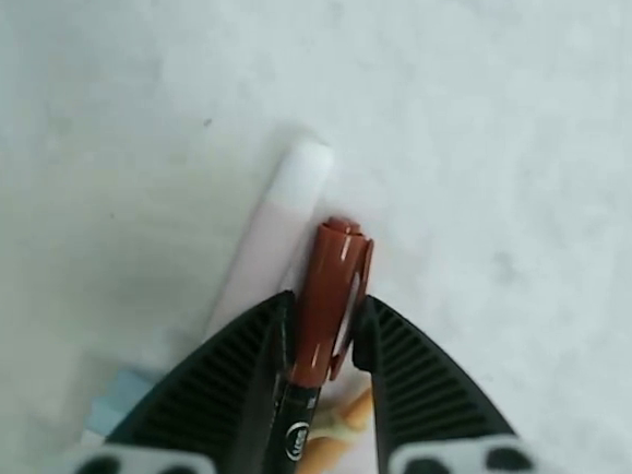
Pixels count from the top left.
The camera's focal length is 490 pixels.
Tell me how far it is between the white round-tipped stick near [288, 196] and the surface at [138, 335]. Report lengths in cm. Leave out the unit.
6.2
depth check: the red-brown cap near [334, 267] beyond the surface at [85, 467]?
yes
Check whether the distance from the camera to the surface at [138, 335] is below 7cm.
no
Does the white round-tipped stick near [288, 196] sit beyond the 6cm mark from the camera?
yes
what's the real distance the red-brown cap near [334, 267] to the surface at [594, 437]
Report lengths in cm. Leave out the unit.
8.8
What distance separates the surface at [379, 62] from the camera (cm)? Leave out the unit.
10.8
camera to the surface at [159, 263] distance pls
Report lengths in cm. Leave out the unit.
13.4
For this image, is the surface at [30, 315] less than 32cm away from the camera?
yes
